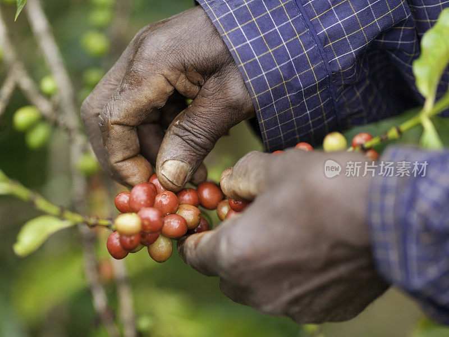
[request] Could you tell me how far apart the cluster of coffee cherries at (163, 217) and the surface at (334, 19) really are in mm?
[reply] 143mm
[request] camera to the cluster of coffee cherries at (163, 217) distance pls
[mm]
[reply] 296mm
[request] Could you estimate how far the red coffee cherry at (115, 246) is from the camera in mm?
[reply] 283mm
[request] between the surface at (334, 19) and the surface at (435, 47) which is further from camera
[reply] the surface at (334, 19)
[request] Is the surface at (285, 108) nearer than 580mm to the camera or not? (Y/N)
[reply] Y
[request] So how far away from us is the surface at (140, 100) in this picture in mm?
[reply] 306mm
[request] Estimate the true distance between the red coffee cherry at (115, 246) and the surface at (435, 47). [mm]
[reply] 177mm
